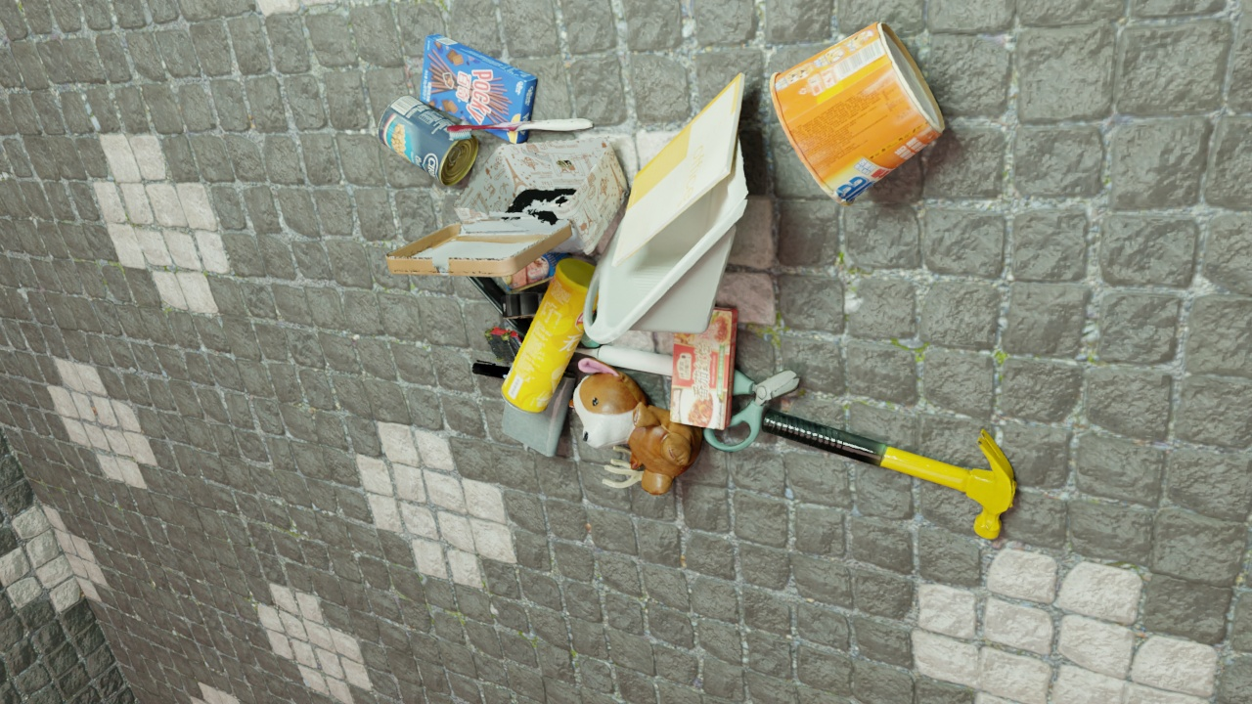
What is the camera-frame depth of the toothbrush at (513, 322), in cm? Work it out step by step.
Edge pixels: (495, 280), (495, 378)
Real span parallel to the image plane: about 13.8 cm
Apparent span = 378 - 280 = 98 px
Focal length: about 900 px
Depth = focal length * real span / apparent span = 900 * 13.8 / 98 = 126.7 cm
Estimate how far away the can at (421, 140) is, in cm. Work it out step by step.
Edge pixels: (385, 110), (472, 167)
Real span parallel to the image plane: about 13.6 cm
Apparent span = sqrt((472 - 385)^2 + (167 - 110)^2) = 104 px
Depth = focal length * real span / apparent span = 900 * 13.6 / 104 = 117.7 cm
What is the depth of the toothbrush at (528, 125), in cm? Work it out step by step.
Edge pixels: (447, 126), (593, 125)
Real span parallel to the image plane: about 18.0 cm
Apparent span = sqrt((593 - 447)^2 + (126 - 125)^2) = 146 px
Depth = focal length * real span / apparent span = 900 * 18.0 / 146 = 111.0 cm
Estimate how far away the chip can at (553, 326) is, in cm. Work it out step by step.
Edge pixels: (587, 261), (519, 409)
Real span parallel to the image plane: about 21.5 cm
Apparent span = sqrt((587 - 519)^2 + (409 - 261)^2) = 163 px
Depth = focal length * real span / apparent span = 900 * 21.5 / 163 = 118.7 cm
